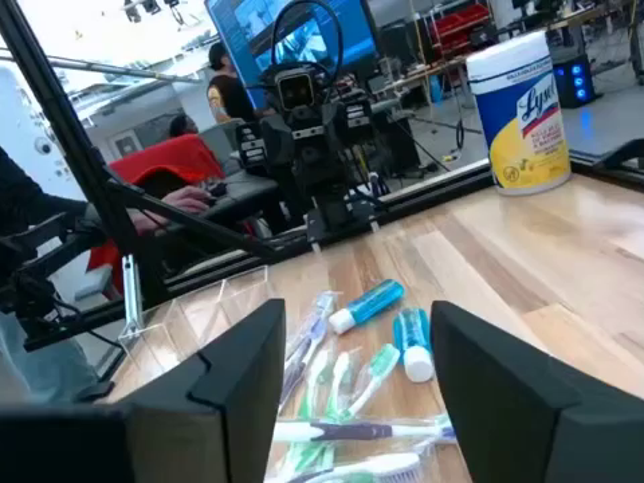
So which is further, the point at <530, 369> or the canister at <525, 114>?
the canister at <525, 114>
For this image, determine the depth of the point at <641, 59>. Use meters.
approx. 4.580 meters
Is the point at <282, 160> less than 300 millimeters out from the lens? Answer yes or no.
no
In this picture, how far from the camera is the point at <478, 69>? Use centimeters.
approx. 61.3 centimeters
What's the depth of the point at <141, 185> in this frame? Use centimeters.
approx. 174.6 centimeters
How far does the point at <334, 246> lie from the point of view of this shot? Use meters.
approx. 0.743 meters
